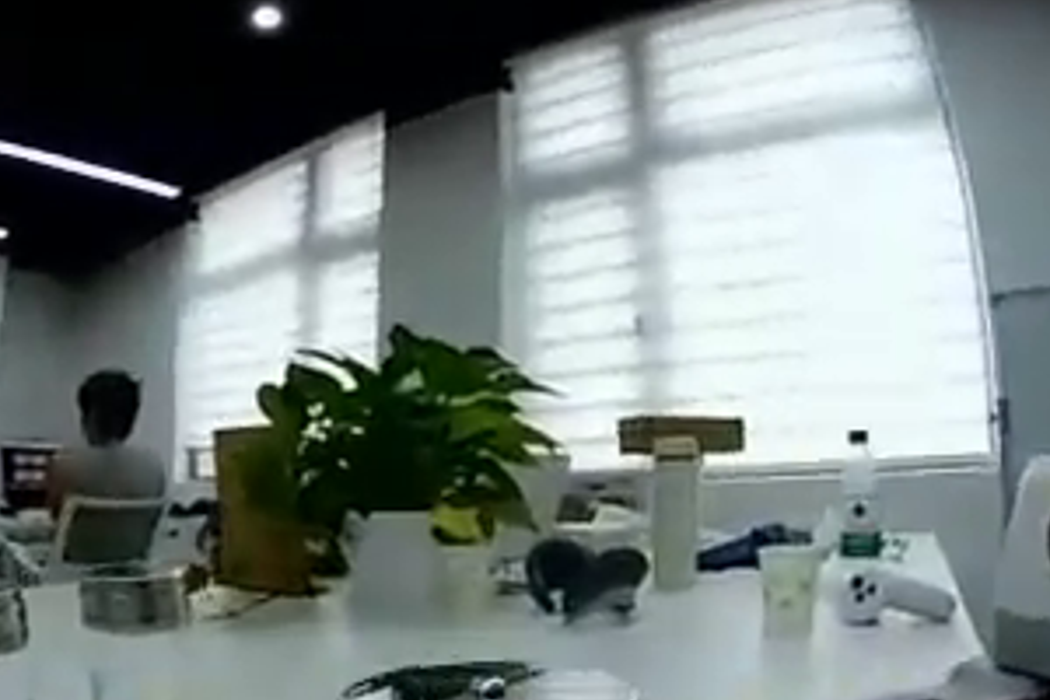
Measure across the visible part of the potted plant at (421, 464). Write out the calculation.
Physical size: about 32.1 cm
Edges: (290, 505), (538, 429)
Size in the image = sqrt((538 - 290)^2 + (505 - 429)^2) = 259 px
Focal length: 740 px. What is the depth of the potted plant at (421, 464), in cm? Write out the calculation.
Depth = focal length * physical size / size in the image = 740 * 32.1 / 259 = 91.7 cm
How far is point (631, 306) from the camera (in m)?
2.49
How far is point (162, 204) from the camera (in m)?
4.27
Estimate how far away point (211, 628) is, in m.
0.77
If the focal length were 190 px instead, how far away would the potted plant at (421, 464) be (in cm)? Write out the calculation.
Depth = focal length * physical size / size in the image = 190 * 32.1 / 259 = 23.5 cm
